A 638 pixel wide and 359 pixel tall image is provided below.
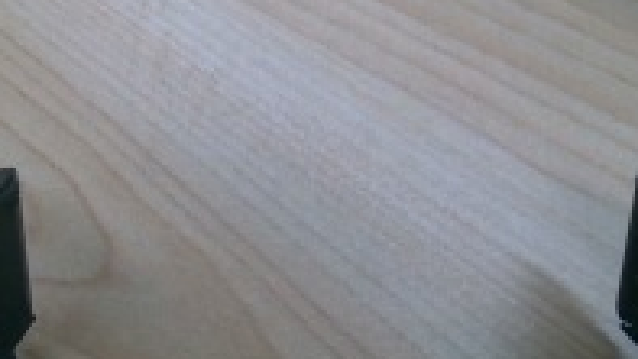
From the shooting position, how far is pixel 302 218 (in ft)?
0.37

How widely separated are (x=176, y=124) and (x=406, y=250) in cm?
4.3

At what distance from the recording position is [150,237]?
108mm

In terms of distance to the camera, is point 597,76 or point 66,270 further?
point 597,76

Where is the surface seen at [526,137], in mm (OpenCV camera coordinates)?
(35, -7, 122)

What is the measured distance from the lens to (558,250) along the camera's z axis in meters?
0.11

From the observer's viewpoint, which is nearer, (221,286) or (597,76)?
(221,286)

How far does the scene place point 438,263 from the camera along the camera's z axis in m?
0.11

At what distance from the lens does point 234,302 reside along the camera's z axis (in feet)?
0.34

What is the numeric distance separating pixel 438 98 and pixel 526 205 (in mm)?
23

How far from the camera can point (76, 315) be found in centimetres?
10.2

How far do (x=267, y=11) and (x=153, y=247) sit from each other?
5.0 centimetres

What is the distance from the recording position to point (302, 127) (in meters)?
0.12

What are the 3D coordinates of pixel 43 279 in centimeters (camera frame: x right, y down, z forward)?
(-4.1, 1.5, 10.4)

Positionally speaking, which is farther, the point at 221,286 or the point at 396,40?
the point at 396,40

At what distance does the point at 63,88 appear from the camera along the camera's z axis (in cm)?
11.8

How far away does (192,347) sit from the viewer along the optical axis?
0.334ft

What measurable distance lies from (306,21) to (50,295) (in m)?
0.07

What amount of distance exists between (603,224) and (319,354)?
5.1cm

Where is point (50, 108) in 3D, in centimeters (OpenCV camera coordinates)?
(-4.6, -1.2, 11.6)
